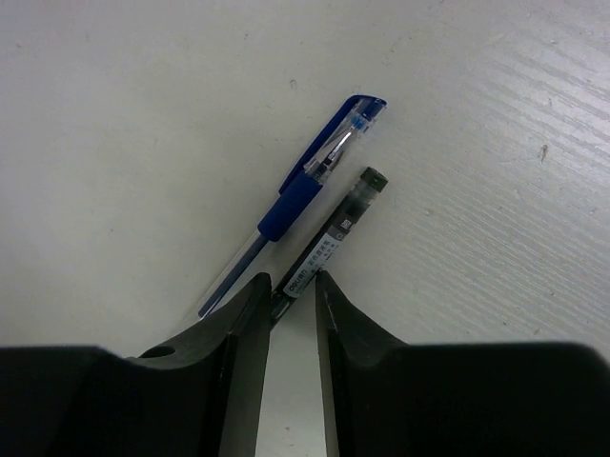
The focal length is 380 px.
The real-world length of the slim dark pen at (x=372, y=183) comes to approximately 6.9 centimetres.
